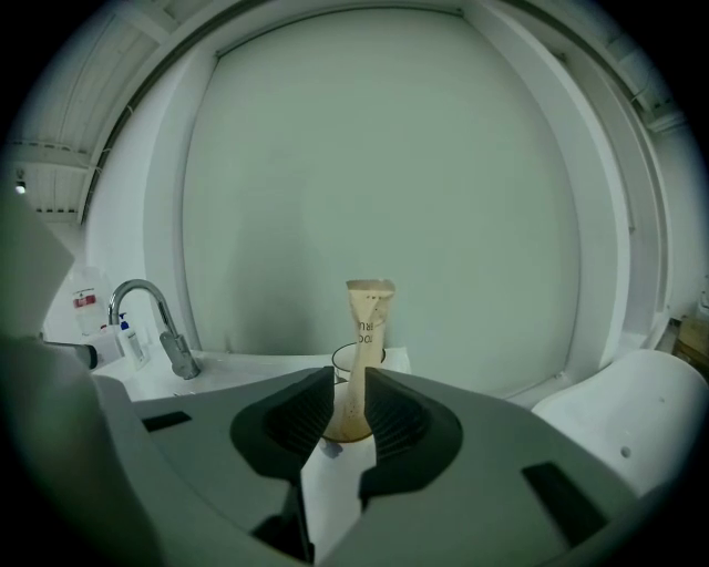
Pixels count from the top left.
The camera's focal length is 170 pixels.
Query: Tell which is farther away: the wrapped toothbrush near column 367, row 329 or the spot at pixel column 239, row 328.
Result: spot at pixel column 239, row 328
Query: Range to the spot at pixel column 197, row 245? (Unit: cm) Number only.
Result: 46.4
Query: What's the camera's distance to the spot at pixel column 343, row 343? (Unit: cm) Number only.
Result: 44.3
